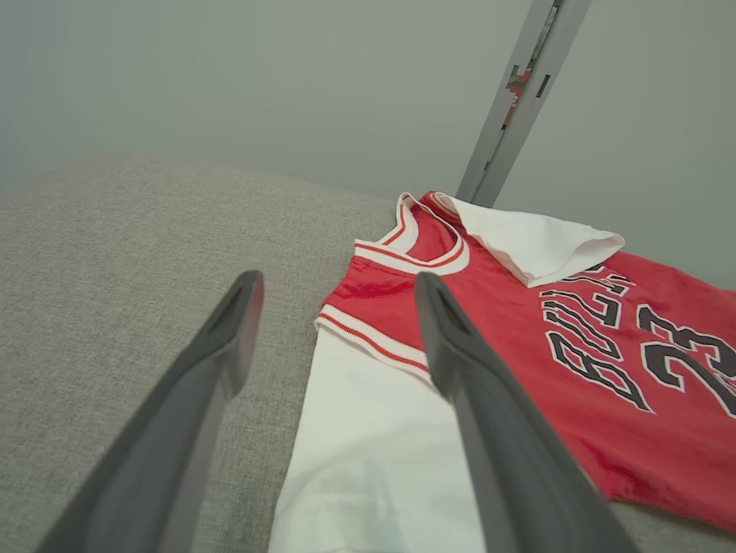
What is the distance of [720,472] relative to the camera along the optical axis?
0.201m

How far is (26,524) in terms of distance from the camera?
0.124 metres

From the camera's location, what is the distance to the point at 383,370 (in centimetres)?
21.4

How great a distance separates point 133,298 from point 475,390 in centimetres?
21.2

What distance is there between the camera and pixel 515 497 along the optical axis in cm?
6.0

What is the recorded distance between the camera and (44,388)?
0.527 feet

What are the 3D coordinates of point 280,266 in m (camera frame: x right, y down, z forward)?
(-0.062, -0.007, 0.266)

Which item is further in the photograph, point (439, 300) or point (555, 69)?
point (555, 69)

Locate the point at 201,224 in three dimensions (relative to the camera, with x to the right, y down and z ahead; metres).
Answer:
(-0.132, -0.042, 0.286)

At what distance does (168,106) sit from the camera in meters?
0.607

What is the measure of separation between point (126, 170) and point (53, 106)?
0.460 metres

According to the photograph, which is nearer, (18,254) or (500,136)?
(18,254)

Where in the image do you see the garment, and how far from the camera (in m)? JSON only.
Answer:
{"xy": [606, 362], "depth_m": 0.263}

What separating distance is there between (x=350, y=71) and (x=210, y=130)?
0.265 meters

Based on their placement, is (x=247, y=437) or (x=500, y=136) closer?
(x=247, y=437)

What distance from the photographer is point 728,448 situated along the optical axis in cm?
21.3

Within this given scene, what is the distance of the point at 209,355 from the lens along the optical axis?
73 mm

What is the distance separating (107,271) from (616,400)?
0.322m
